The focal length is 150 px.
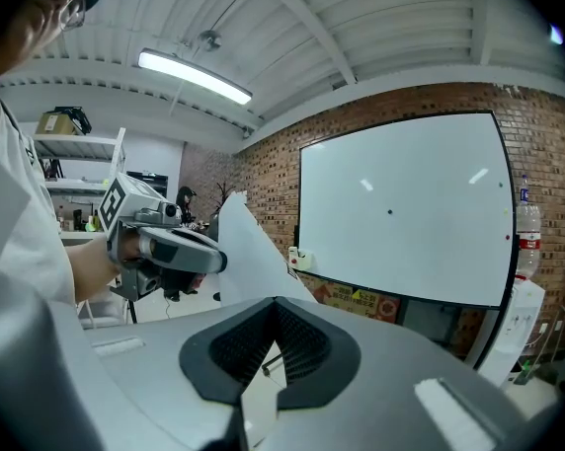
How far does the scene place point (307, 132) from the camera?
1.66 m

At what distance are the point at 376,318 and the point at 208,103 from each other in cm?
307.6

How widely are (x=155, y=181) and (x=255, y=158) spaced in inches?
164.18

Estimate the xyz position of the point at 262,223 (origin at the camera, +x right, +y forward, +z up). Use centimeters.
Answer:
(-29.4, 215.0, 2.9)

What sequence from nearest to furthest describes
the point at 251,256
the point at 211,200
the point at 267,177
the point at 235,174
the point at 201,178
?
the point at 251,256 → the point at 267,177 → the point at 235,174 → the point at 211,200 → the point at 201,178

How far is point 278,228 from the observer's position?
193.0 cm

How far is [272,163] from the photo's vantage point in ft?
6.78

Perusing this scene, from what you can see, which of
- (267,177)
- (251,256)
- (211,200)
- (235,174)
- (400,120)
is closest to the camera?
(251,256)

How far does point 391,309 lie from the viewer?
0.70 metres

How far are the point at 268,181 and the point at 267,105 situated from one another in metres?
1.28

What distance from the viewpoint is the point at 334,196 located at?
0.83 metres

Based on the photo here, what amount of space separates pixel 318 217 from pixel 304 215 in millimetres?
108

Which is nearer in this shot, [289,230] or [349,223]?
[349,223]

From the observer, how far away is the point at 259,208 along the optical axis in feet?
7.27

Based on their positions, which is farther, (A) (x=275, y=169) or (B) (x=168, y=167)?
(B) (x=168, y=167)

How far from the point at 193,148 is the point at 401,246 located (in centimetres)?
626.8

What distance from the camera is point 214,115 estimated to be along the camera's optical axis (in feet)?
7.25

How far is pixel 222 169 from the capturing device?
3.22 metres

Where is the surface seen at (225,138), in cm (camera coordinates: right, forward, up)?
(-106.4, 249.0, 164.9)

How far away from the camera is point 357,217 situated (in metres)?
0.74

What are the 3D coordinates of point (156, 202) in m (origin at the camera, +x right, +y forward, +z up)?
(-0.174, 0.169, 0.032)

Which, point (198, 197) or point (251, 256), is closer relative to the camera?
point (251, 256)

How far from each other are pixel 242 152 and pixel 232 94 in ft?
4.53
